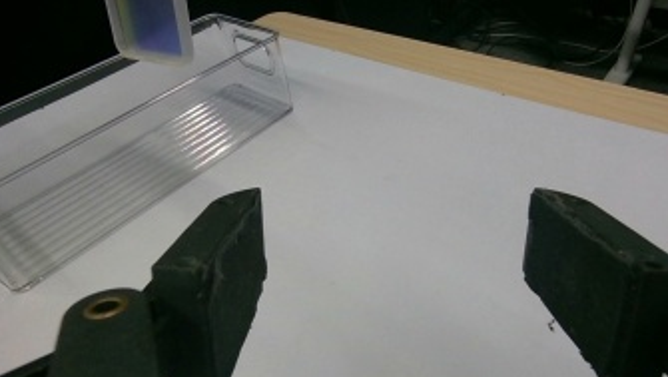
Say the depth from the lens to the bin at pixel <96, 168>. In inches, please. It's roughly 14.7 inches from the lens.
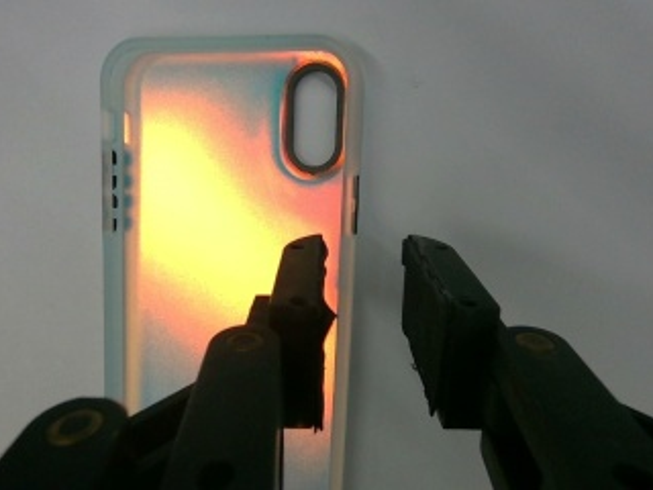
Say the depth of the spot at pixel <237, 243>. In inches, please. It's roughly 5.1 inches from the lens.
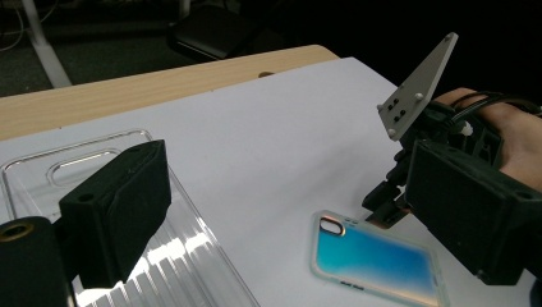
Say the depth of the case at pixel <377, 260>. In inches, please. It's roughly 11.7 inches from the lens.
